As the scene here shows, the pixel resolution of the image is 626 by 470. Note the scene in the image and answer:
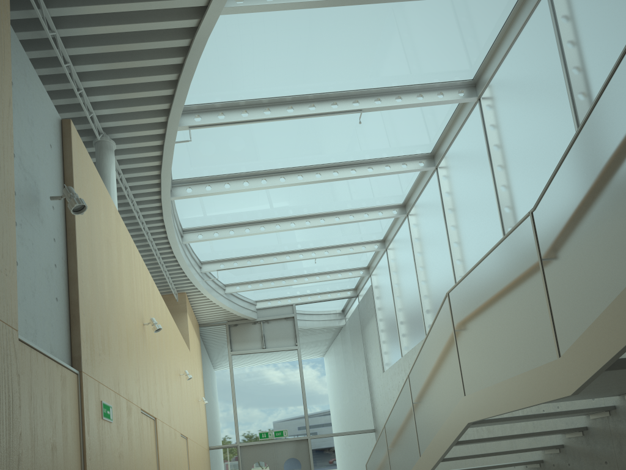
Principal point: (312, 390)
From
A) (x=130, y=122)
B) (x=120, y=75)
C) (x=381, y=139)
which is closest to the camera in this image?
(x=120, y=75)

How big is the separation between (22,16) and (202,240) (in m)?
5.59

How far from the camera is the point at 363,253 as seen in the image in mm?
12840

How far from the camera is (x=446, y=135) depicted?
8283 mm

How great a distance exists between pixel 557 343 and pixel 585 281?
0.46 m

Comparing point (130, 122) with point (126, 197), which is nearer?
point (130, 122)

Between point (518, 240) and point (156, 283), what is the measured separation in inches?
355

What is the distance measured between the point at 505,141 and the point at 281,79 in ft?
9.61

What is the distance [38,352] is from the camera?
3.12 meters

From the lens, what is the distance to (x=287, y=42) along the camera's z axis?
5.86 meters

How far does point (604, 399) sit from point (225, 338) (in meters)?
11.3

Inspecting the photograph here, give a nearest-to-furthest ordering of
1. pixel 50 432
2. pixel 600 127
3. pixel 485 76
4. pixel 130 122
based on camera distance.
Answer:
1. pixel 600 127
2. pixel 50 432
3. pixel 130 122
4. pixel 485 76

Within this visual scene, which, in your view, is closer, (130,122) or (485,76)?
(130,122)

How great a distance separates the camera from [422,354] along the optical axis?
5784 mm

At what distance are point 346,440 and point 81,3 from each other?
1175cm

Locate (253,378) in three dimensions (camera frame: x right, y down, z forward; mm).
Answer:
(-1698, -345, 14797)

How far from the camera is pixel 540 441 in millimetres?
6403

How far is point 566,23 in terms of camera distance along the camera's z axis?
17.3 feet

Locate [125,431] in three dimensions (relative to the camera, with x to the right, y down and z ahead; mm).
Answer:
(-1787, 391, 4938)

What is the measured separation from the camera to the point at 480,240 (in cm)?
752

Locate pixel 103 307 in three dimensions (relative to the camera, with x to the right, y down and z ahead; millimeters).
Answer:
(-1851, -734, 4591)

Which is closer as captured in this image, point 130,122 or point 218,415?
point 130,122

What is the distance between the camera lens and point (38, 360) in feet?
10.2
